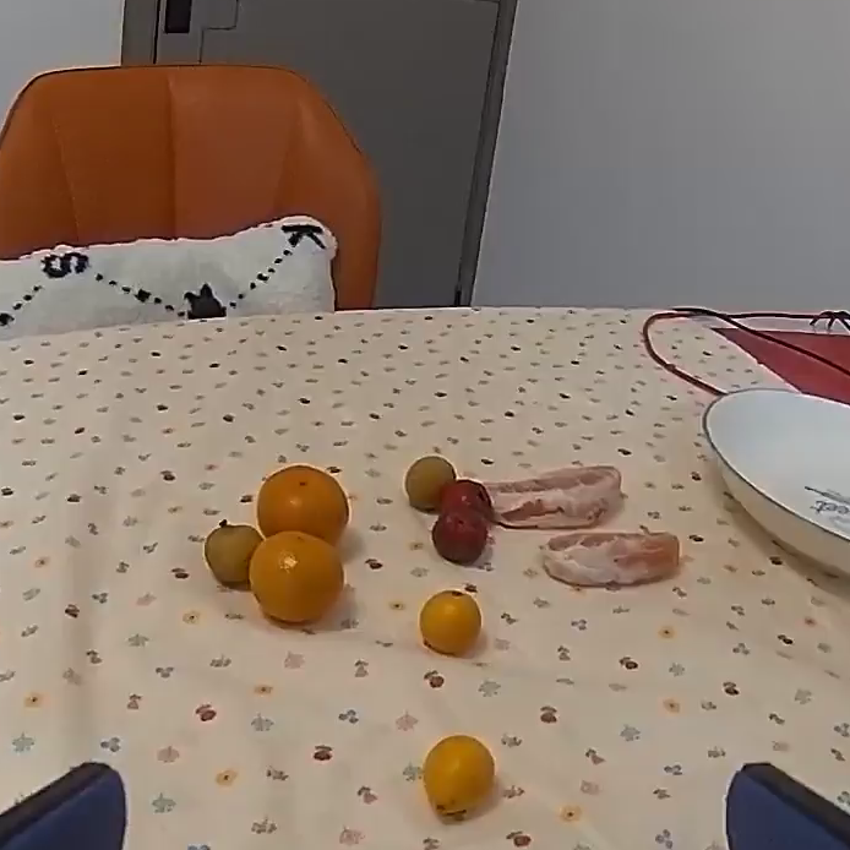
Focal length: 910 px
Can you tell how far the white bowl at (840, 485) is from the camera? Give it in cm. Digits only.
54.2

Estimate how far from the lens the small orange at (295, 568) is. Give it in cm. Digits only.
35.7

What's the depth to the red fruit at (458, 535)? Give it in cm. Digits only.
41.8

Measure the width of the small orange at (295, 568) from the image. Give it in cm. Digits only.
3.8

